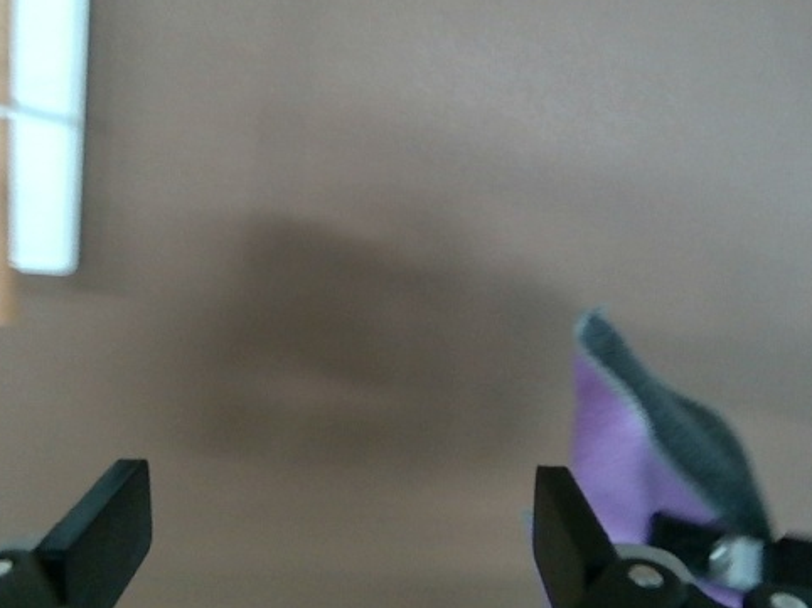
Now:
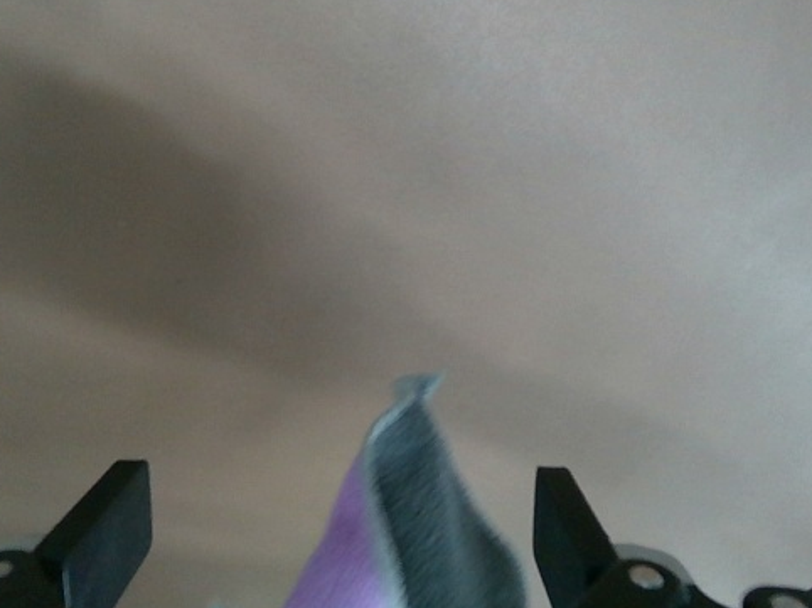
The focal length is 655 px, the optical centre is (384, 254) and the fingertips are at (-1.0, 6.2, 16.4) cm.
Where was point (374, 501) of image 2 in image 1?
[597, 361]
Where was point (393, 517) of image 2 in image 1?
[614, 367]
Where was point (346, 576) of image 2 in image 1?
[600, 408]
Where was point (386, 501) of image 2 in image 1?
[605, 360]
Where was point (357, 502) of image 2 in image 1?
[586, 367]
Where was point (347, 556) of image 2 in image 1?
[595, 397]
